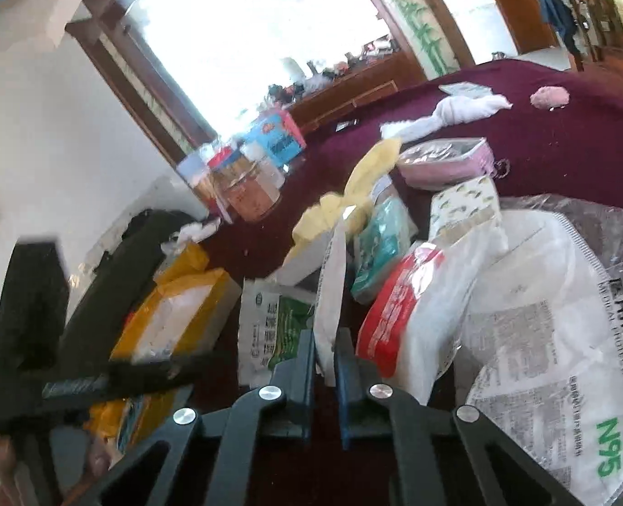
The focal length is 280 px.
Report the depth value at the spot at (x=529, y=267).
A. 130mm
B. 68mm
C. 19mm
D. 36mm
A
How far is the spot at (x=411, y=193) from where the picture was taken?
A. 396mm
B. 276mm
B
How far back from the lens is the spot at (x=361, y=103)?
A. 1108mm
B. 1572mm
A
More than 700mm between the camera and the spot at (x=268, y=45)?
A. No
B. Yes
B
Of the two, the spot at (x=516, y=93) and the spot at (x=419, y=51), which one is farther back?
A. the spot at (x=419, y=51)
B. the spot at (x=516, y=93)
A
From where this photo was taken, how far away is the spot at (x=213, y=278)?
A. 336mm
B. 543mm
A
